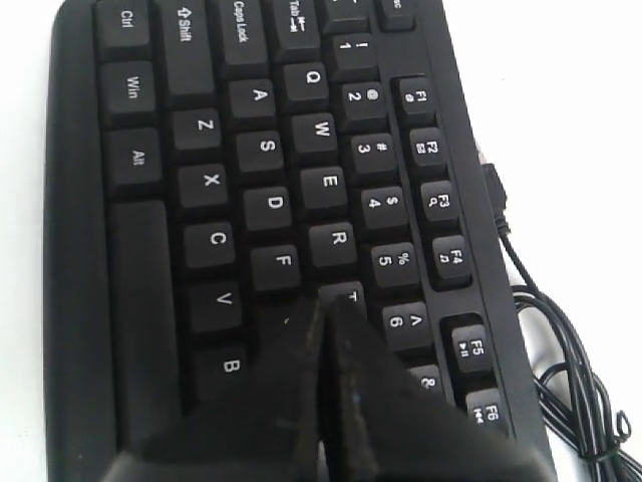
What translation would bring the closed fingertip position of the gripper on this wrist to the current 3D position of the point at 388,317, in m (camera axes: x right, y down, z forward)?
(0.019, -0.004, 0.032)

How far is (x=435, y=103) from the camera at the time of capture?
17.4cm

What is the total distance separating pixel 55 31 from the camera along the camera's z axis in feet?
0.547

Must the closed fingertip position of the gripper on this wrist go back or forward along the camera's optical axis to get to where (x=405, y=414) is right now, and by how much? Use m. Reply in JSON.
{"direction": "back", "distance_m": 0.053}

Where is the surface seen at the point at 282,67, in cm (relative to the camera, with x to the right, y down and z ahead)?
(-1.3, -5.2, 16.8)

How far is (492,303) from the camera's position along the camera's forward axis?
0.528 feet

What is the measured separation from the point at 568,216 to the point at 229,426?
0.177m

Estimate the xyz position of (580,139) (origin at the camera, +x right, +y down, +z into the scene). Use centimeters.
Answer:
(10.9, -3.4, 20.9)

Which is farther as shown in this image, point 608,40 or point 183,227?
point 608,40

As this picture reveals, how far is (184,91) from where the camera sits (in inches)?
6.32

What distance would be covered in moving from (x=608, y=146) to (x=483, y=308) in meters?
0.103

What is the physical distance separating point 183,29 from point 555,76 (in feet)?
0.509

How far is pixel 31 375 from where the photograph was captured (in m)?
0.155

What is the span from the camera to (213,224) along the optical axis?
0.152 meters

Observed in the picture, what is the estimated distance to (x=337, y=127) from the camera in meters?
0.169

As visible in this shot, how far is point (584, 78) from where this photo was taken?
21.7cm

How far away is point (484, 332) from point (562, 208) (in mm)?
74

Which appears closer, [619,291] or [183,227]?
[183,227]

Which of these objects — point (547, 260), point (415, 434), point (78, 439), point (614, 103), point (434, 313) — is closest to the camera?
point (415, 434)

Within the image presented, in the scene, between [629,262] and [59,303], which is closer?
[59,303]

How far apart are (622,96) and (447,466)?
219mm

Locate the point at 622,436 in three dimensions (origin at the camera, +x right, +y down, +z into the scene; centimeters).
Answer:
(10.3, 7.3, 17.0)

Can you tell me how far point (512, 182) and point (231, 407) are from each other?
163 mm

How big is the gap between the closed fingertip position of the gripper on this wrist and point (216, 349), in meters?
0.039

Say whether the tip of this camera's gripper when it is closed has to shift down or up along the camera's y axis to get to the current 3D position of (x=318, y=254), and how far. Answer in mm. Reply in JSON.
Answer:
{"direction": "up", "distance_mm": 23}

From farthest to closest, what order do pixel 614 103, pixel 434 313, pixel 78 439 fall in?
pixel 614 103, pixel 434 313, pixel 78 439

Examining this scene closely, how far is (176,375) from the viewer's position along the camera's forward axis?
140mm
